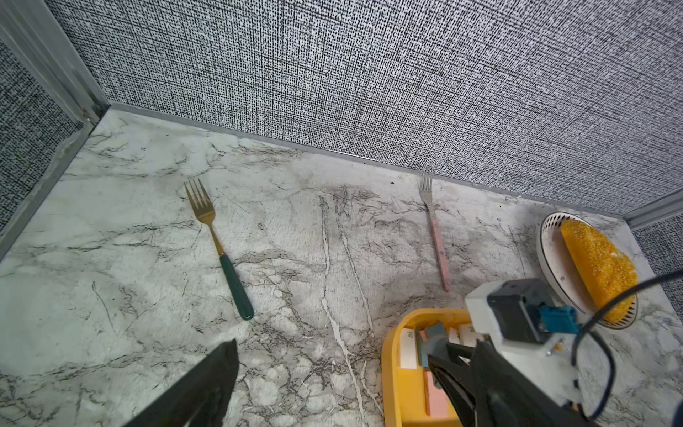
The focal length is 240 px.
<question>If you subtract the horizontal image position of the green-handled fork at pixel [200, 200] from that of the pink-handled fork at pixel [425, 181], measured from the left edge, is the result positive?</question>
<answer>yes</answer>
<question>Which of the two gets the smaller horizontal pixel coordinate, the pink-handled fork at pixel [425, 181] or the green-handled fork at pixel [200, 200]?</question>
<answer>the green-handled fork</answer>
